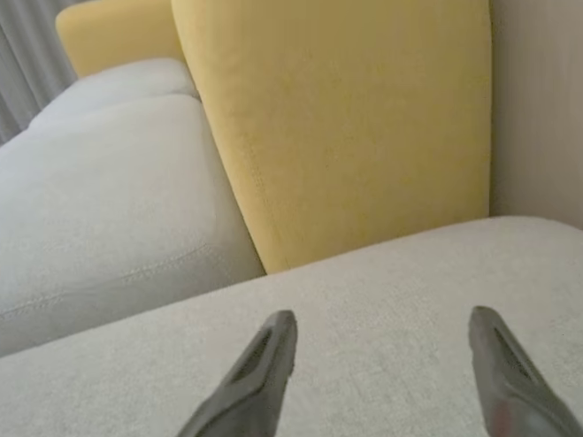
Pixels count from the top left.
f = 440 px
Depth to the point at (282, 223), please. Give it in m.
~0.507 meters
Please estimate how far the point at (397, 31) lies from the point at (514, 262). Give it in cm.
~25.0 centimeters
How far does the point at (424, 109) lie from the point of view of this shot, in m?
~0.469 meters
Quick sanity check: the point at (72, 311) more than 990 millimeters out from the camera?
nope
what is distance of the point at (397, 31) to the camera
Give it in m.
~0.435 meters
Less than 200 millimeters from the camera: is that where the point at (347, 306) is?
nope
